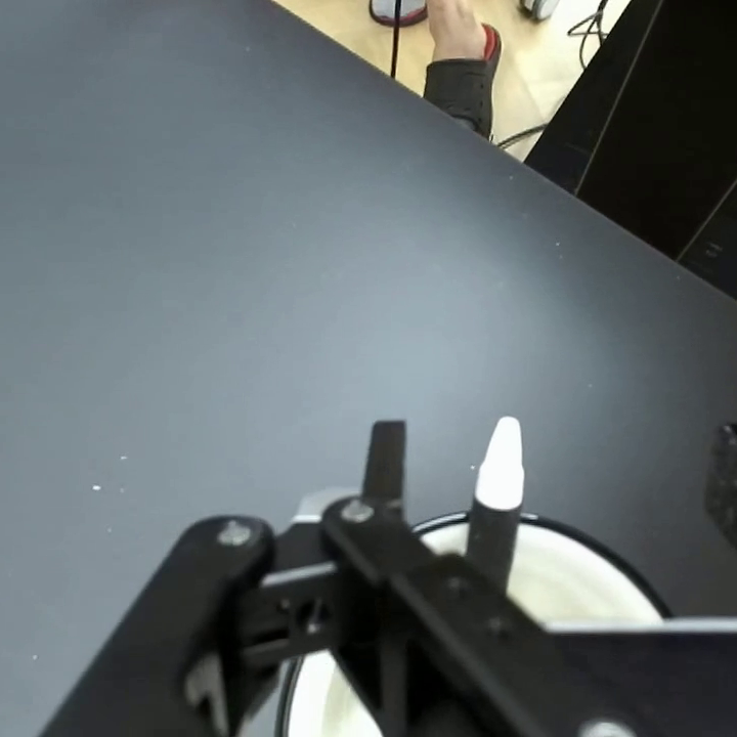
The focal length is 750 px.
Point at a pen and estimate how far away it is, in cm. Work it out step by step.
Position in the image: (499, 502)
Opposite edges: (473, 498), (521, 505)
Apparent size = √((521 − 473)² + (505 − 498)²) = 49 px
Physical size ≈ 1.1 cm
Distance = focal length × physical size / apparent size = 750 × 1.1 / 49 = 16.8 cm
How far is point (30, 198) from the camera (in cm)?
30.1
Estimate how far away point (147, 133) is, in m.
0.318
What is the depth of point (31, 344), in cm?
27.7
